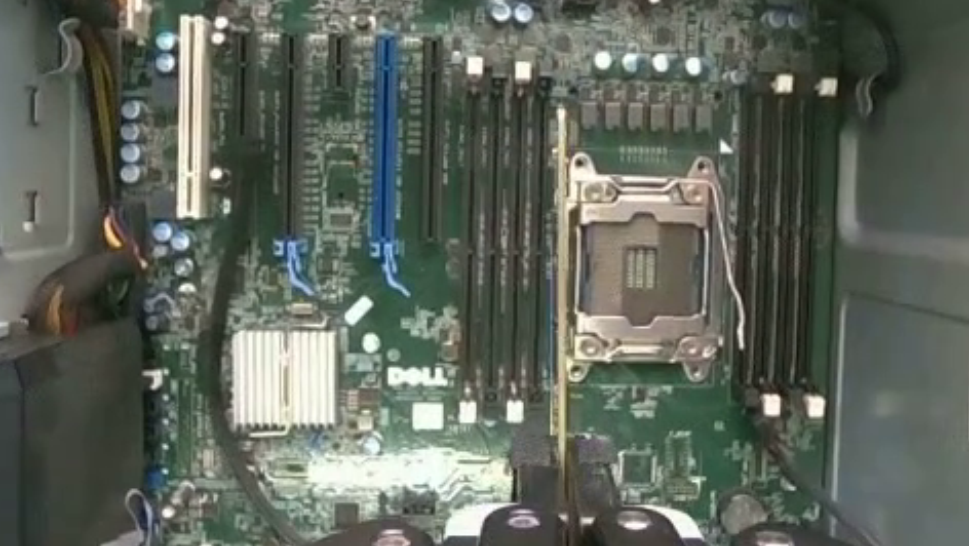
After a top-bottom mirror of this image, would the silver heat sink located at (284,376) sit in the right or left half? Left.
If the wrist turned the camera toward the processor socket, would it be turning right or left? Right.
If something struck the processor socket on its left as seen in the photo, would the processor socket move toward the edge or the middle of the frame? The edge.
